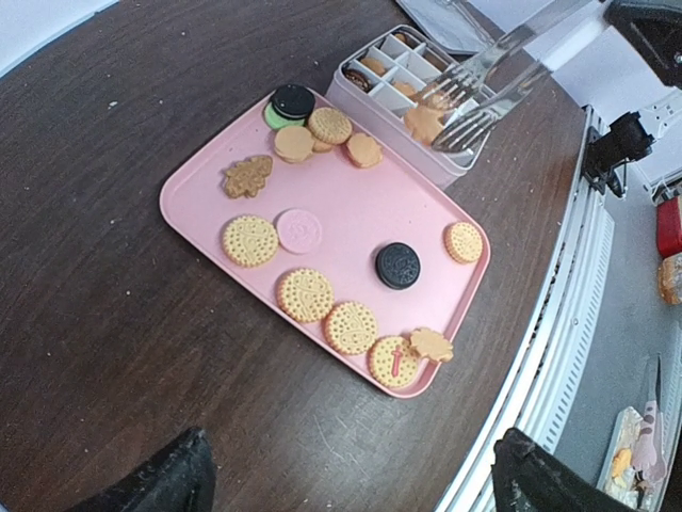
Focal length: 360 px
Question: quick q: the surface at [449, 290] under 300 mm from the cam? Return a boolean.
Answer: false

Question: Is it the case that the surface at [326, 448] is closer to the camera than the surface at [513, 121]? Return a boolean.
Answer: true

Question: Check whether the distance from the camera to the surface at [395, 161] exceeds 700 mm. Return a boolean.
Answer: false

Question: Tell me by how much the surface at [367, 214] is farther from the camera than the surface at [394, 460]. Use mm.
Answer: 61

Question: Estimate the camera's range to the surface at [476, 492]. Use mm.
Answer: 316

